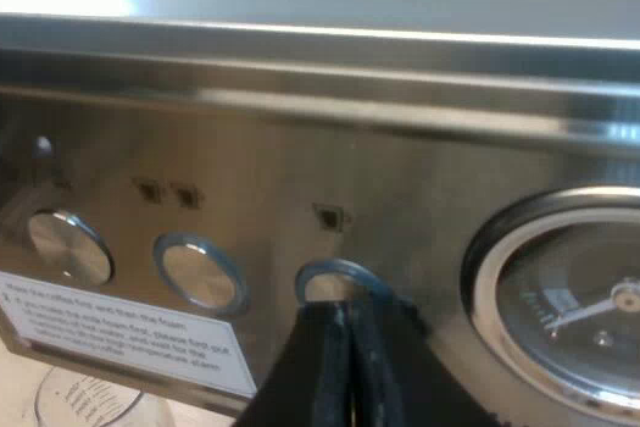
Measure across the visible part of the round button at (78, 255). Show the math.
True span ≈ 1.9 cm
Endpoints: (36, 213), (105, 282)
Span in pixels = √((105 − 36)² + (282 − 213)²) = 98 px
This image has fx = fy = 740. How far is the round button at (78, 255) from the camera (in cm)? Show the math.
Distance = focal length × true span ÷ span in pixels = 740 × 1.9 ÷ 98 = 14.3 cm
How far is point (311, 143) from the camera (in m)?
0.106
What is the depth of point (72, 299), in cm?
16.2
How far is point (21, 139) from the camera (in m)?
0.133
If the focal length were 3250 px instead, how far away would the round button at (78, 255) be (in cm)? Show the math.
Distance = focal length × true span ÷ span in pixels = 3250 × 1.9 ÷ 98 = 63.0 cm
